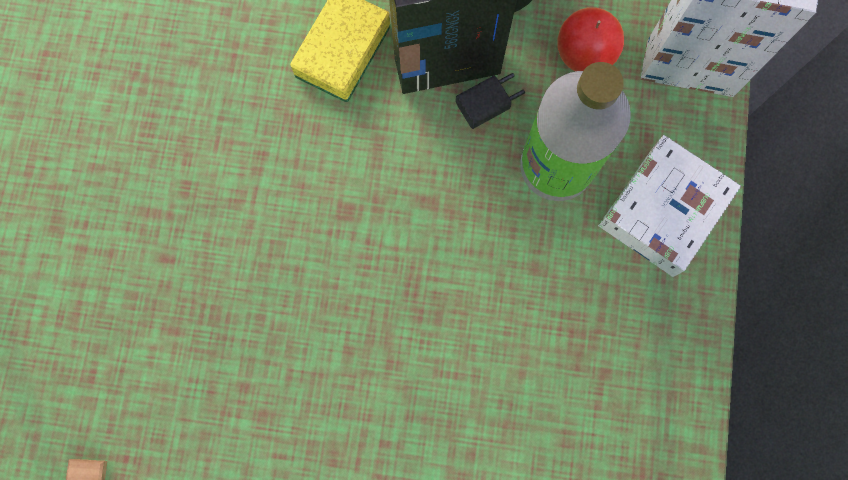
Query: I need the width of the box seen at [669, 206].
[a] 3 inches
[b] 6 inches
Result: a
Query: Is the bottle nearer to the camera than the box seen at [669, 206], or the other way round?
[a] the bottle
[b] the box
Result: a
